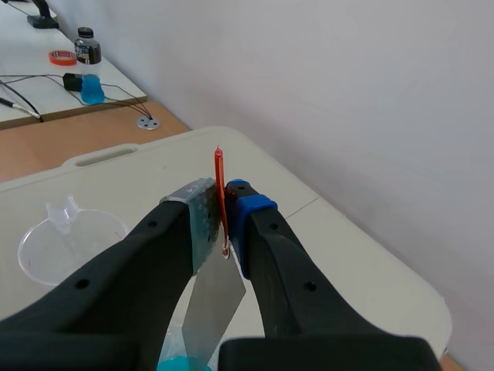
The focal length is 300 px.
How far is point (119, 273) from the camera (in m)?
0.07
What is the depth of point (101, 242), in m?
0.34
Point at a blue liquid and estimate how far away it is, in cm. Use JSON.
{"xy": [91, 94], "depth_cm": 94.9}
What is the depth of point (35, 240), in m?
0.29
